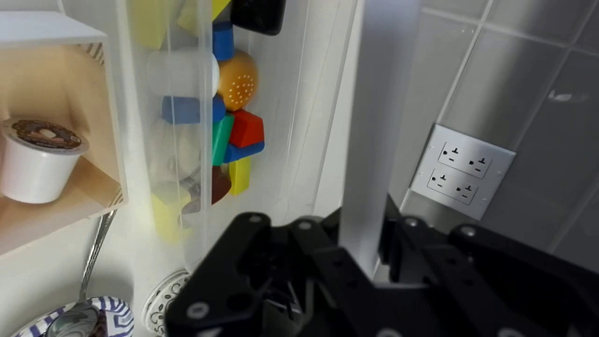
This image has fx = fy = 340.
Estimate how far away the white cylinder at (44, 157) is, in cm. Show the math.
Real span ≈ 5.8 cm
Edge pixels: (43, 203), (46, 121)
Span in pixels = √((46 - 43)² + (203 - 121)²) = 82 px
Depth = focal length · real span / span in pixels = 340 · 5.8 / 82 = 24.0 cm
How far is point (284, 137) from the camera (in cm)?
56.8
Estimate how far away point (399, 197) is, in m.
0.578
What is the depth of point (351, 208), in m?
0.125
